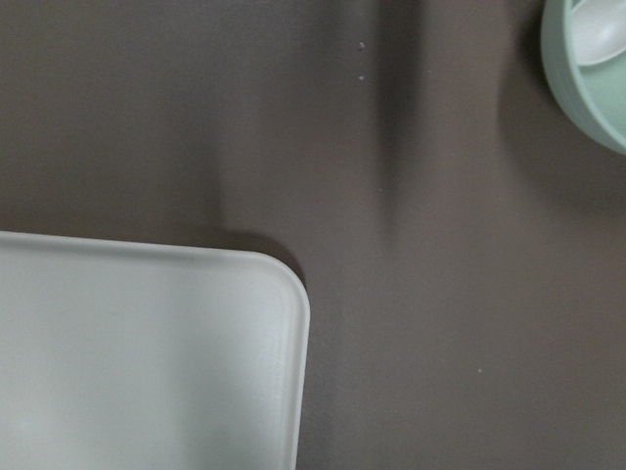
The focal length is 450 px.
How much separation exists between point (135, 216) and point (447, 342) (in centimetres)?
19.0

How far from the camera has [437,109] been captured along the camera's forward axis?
0.813 feet

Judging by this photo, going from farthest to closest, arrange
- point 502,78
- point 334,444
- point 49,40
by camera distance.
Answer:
point 334,444 > point 502,78 > point 49,40

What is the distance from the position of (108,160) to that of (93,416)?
143mm

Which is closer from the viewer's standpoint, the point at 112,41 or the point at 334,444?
the point at 112,41

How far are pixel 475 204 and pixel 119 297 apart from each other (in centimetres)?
20.4

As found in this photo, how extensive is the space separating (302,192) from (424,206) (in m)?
0.07

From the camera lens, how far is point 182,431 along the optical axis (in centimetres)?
25.9

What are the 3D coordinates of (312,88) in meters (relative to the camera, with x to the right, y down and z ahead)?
(-0.001, -0.077, 0.240)

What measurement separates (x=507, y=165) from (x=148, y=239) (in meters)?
0.20

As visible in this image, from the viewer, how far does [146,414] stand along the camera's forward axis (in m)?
0.26

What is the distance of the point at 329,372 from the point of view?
263mm

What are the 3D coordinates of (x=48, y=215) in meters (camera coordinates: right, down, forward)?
(-0.140, -0.009, 0.237)

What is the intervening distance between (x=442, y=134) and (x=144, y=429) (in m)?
0.24

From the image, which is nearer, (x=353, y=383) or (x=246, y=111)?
(x=246, y=111)

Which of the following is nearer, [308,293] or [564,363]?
[308,293]

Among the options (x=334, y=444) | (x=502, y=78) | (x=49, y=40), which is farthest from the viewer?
(x=334, y=444)

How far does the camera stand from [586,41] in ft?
0.78

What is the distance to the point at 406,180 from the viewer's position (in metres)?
0.25

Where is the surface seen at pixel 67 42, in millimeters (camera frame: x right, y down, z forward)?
(-124, -96, 227)

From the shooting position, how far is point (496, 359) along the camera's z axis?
0.891 feet

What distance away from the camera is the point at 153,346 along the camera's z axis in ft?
0.82

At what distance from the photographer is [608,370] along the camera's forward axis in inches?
10.99
